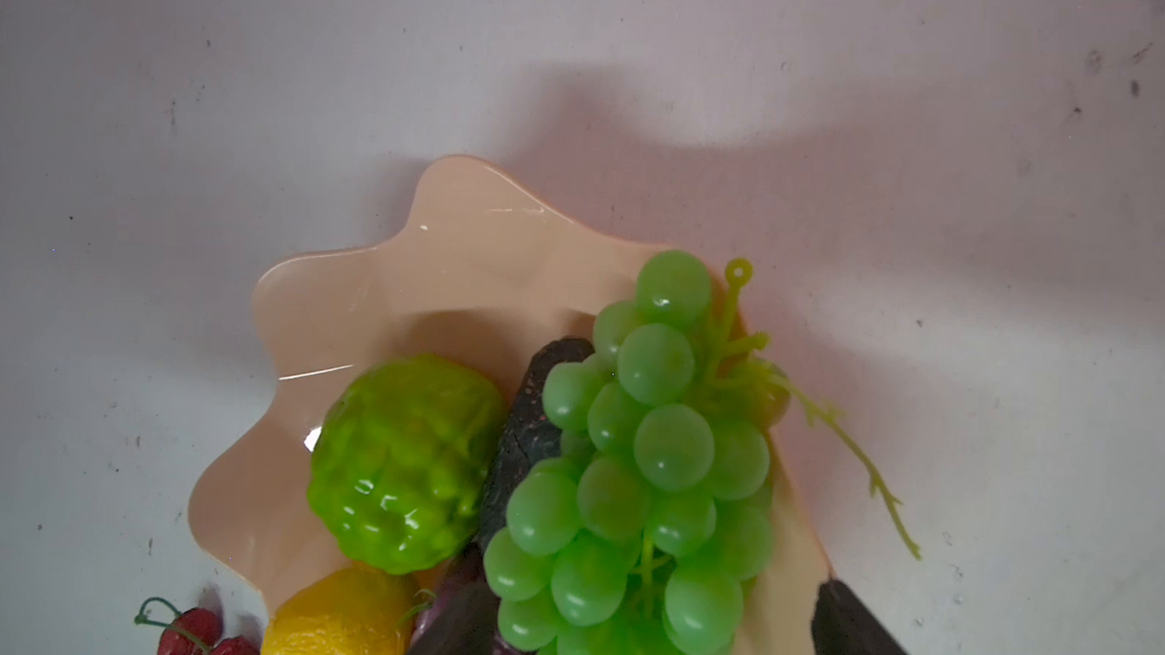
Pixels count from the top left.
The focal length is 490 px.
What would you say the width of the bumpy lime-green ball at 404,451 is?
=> 5.9 cm wide.
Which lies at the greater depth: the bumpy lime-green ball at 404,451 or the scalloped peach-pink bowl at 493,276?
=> The scalloped peach-pink bowl is the farther one.
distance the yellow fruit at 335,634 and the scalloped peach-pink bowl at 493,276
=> I get 13.5 cm.
